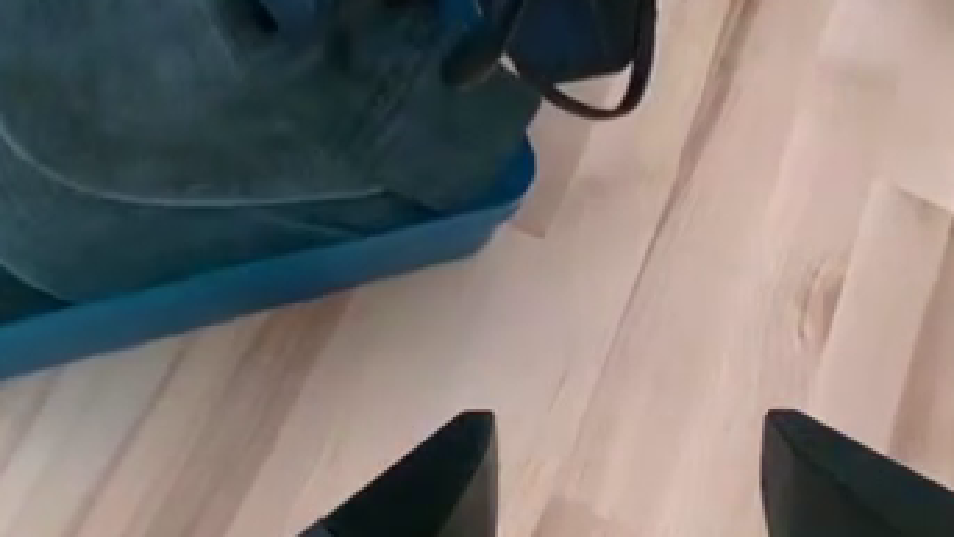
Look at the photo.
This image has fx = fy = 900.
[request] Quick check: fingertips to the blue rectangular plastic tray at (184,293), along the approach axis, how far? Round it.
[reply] 20 centimetres
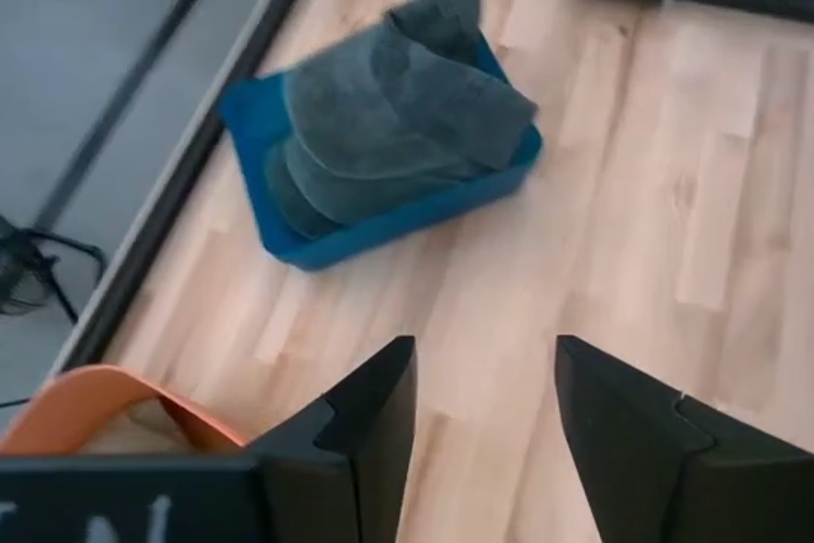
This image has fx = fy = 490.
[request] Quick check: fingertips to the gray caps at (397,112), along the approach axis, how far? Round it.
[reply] 32 centimetres
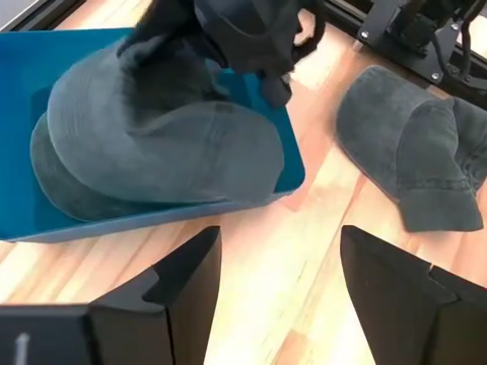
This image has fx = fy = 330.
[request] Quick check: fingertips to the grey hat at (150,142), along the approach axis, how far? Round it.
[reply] 14 centimetres
